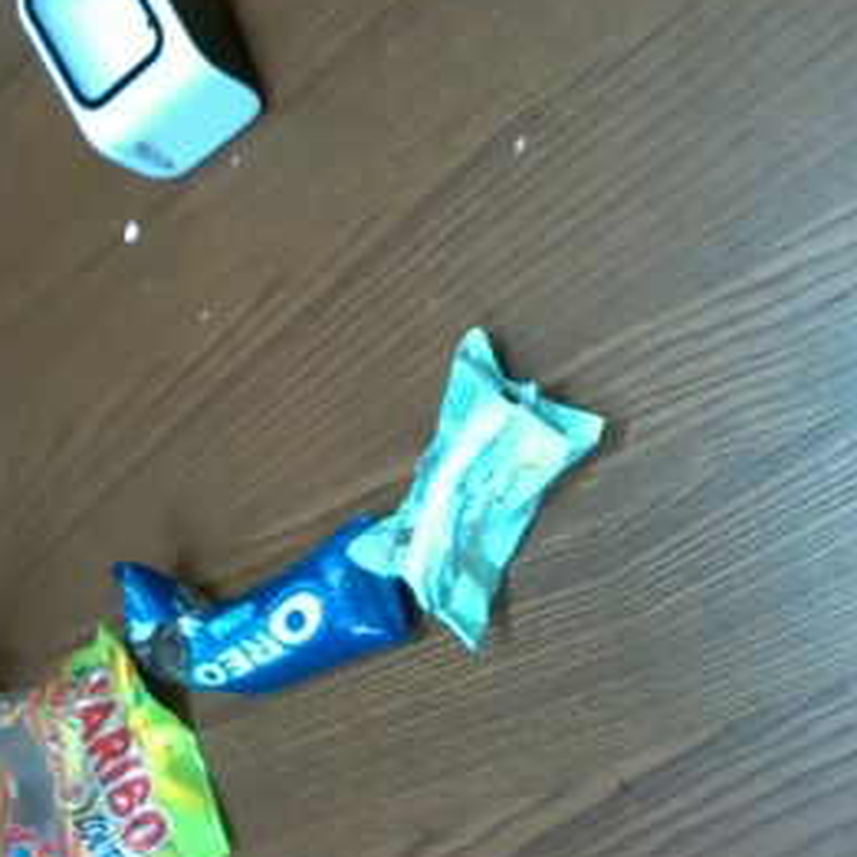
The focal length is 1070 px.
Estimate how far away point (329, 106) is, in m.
0.58
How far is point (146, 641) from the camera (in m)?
0.53
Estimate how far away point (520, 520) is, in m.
0.47
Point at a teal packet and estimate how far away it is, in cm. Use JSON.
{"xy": [510, 435], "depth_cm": 45.0}
